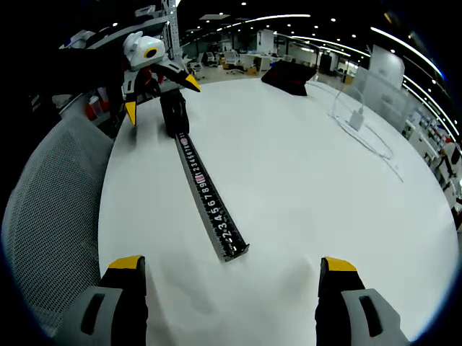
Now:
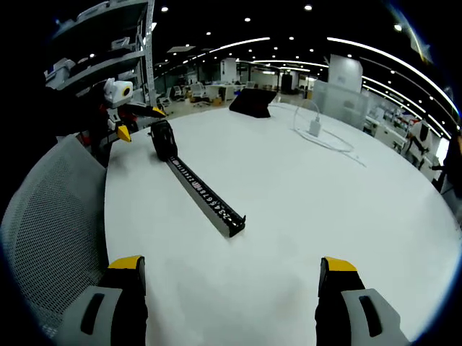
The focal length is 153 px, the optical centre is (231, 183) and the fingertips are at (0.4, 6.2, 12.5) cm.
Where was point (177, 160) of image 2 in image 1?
[187, 138]
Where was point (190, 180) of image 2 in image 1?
[194, 170]
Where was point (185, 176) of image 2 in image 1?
[189, 164]
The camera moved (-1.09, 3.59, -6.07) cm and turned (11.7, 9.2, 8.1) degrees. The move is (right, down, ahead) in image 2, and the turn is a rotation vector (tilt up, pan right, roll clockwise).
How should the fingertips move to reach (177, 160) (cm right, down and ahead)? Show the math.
In image 1: (187, 138)
Lens distortion: small
Corrected for the turn = (187, 138) rotated by (-11.7, -9.2, -8.1) degrees = (157, 177)
Parallax in x = 157 - 177 = -20 px
Pixels from centre = 157 - 231 = -74 px
Depth = (focal length * move right - pixels from centre * move ahead) / parallax = (153 * (-1.09) - (-74) * (-6.07)) / (-20) = (-166.77 - 449.18) / (-20) = -615.95 / (-20) = 30.8 cm
Right of the camera: about -11.4 cm
Down from the camera: about -5.0 cm
Offset = (right, down, depth) - fingertips = (-11.4, -5.0, 30.8) - (0.4, 6.2, 12.5) = (-11.8, -11.2, 18.3) cm
Is that point where the fingertips would close? no
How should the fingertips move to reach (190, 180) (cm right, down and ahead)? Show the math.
In image 1: (194, 170)
Lens distortion: small
Corrected for the turn = (194, 170) rotated by (-11.7, -9.2, -8.1) degrees = (167, 209)
Parallax in y = 209 - 180 = 29 px
Pixels from centre = 209 - 183 = 26 px
Depth = (focal length * move down - pixels from centre * move ahead) / parallax = (153 * 3.59 - 26 * (-6.07)) / 29 = (549.27 - (-157.82)) / 29 = 707.09 / 29 = 24.4 cm
Right of the camera: about -6.8 cm
Down from the camera: about -0.5 cm
Offset = (right, down, depth) - fingertips = (-6.8, -0.5, 24.4) - (0.4, 6.2, 12.5) = (-7.2, -6.7, 11.9) cm
Is that point where the fingertips would close? no
